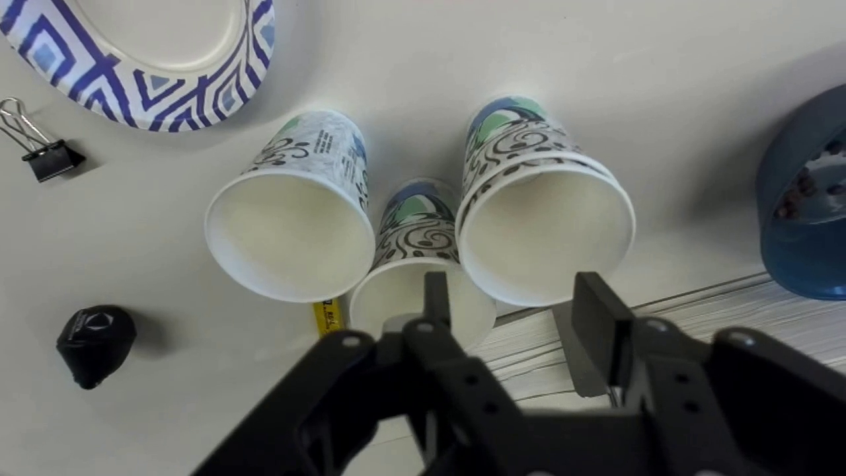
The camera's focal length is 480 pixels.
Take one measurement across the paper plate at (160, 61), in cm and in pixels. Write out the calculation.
Actual span ~ 13.1 cm
Opposite edges: (32, 66), (268, 66)
Span in pixels = 268 - 32 = 236 px
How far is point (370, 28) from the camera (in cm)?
30.0
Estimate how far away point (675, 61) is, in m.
0.318
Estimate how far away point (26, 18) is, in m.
0.266
